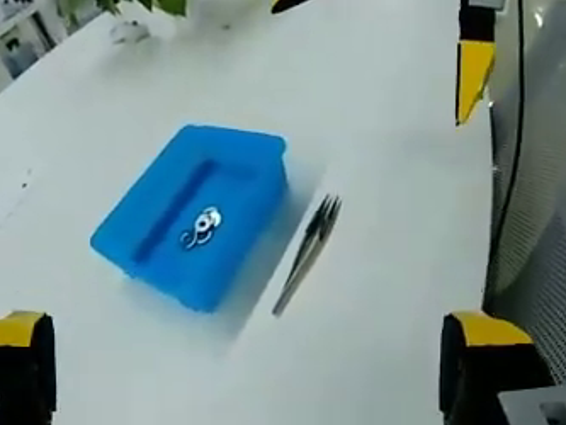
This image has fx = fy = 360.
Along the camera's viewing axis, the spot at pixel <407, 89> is 0.41 m out.
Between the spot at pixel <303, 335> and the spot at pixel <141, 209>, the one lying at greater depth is the spot at pixel <141, 209>.
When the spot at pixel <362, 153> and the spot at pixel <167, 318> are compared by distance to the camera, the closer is the spot at pixel <167, 318>.
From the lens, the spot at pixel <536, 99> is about 0.30 m away.
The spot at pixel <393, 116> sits 0.39 m from the camera.
